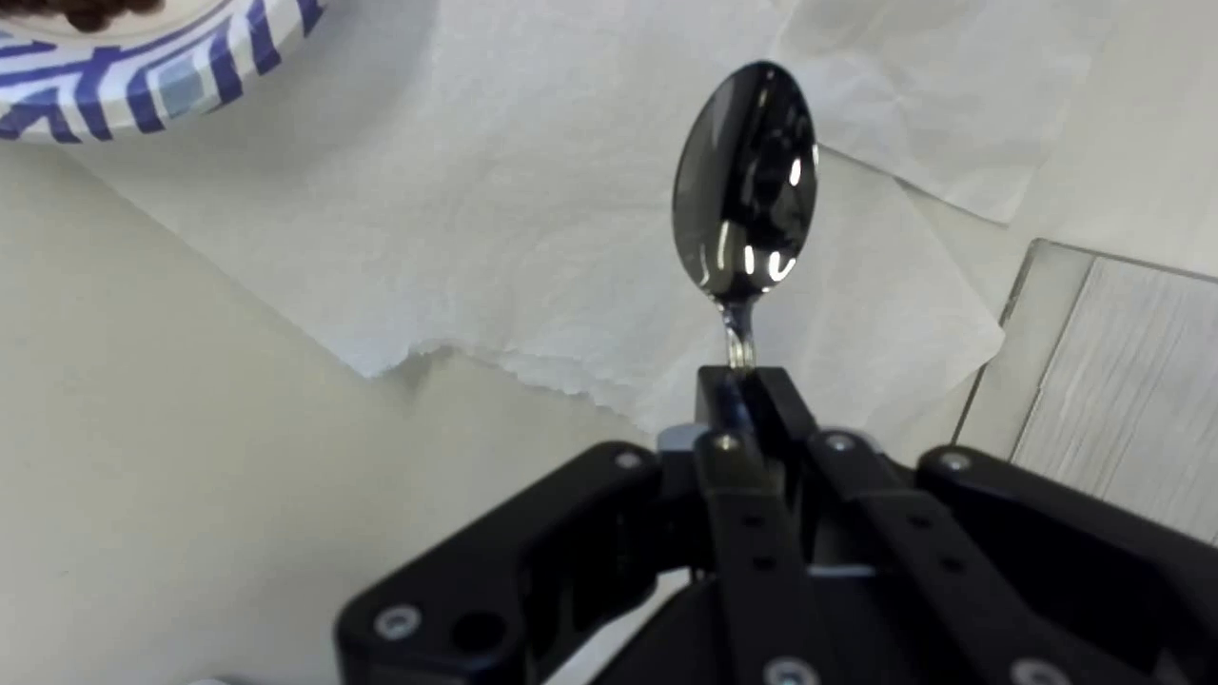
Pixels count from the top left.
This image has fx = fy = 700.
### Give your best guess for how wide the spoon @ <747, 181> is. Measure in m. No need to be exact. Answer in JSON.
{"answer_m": 0.03}

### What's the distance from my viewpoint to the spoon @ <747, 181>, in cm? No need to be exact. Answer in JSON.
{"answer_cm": 16}

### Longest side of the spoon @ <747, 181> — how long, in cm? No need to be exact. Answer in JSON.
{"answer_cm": 6}

